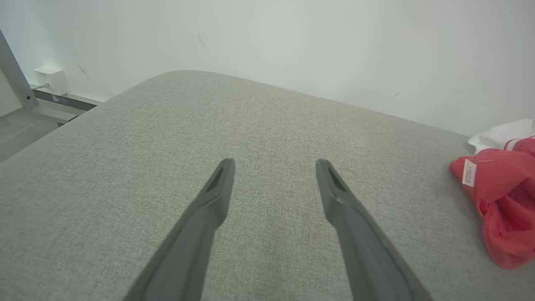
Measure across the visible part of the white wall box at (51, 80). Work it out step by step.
Real size ≈ 10.6 cm
Opposite edges: (46, 66), (58, 95)
Size in pixels = sqrt((58 - 46)^2 + (95 - 66)^2) = 31 px
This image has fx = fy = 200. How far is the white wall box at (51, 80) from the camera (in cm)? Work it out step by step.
Depth = focal length * real size / size in pixels = 200 * 10.6 / 31 = 68.4 cm
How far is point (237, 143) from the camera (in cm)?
24.8
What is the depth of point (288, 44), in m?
0.549
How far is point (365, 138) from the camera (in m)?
0.297
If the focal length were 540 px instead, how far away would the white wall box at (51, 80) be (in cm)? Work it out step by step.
Depth = focal length * real size / size in pixels = 540 * 10.6 / 31 = 184.6 cm
